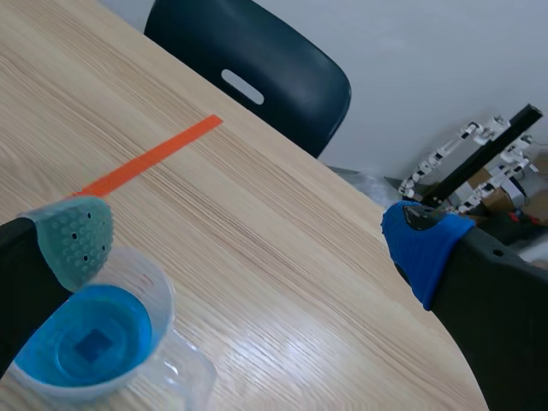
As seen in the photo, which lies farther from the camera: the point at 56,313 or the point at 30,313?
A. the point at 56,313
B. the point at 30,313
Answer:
A. the point at 56,313
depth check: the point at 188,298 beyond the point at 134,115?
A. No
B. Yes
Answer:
A. No
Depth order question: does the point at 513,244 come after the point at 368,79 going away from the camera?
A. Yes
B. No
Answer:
A. Yes
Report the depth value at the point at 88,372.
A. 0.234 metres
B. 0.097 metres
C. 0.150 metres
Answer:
A. 0.234 metres
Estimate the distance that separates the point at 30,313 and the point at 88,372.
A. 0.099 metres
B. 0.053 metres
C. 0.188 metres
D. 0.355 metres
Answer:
C. 0.188 metres
